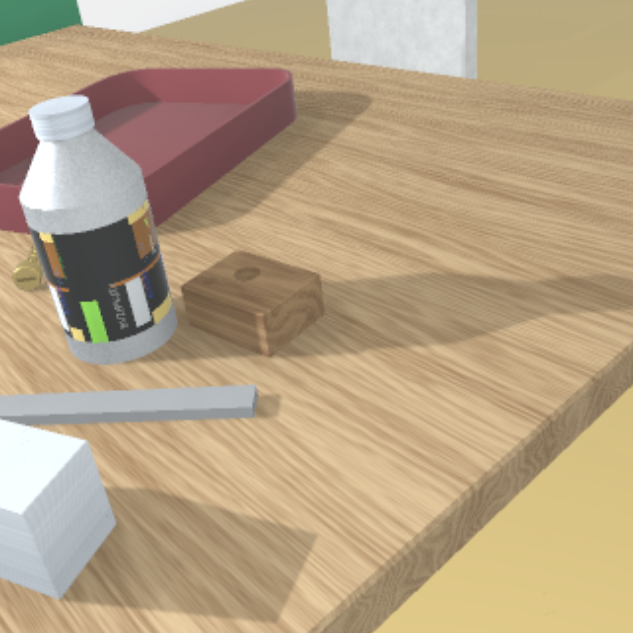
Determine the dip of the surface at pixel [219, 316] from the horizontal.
roughly 90°
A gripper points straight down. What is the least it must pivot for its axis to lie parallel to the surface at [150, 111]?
roughly 89°
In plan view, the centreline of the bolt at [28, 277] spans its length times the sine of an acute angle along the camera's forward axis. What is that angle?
roughly 83°
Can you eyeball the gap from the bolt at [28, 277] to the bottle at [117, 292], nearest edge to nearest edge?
roughly 6 centimeters
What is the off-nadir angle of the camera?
roughly 57°
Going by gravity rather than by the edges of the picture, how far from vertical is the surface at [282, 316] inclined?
roughly 1°
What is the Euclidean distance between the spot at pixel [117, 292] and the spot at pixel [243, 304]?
roughly 7 centimeters
